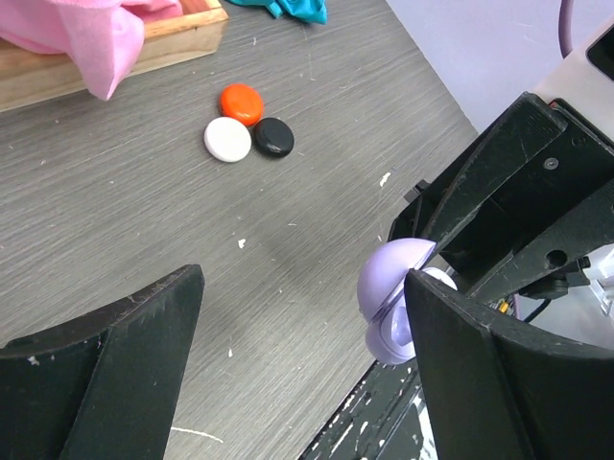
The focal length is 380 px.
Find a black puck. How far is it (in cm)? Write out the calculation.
Position in the image: (273, 136)
Endpoints: (251, 137), (294, 137)
Apparent span = 294 − 251 = 43 px
True span ≈ 4.9 cm
Distance = focal length × true span ÷ apparent span = 380 × 4.9 ÷ 43 = 43.3 cm
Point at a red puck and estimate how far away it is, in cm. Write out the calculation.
Position in the image: (242, 103)
Endpoints: (221, 93), (263, 113)
Apparent span = √((263 − 221)² + (113 − 93)²) = 47 px
True span ≈ 5.0 cm
Distance = focal length × true span ÷ apparent span = 380 × 5.0 ÷ 47 = 40.4 cm
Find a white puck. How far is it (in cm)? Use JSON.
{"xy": [227, 139], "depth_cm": 39.1}
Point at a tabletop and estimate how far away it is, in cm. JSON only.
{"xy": [144, 211], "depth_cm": 34.3}
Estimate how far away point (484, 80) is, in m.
0.664
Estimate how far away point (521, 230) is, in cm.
19.2
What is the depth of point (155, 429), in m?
0.106
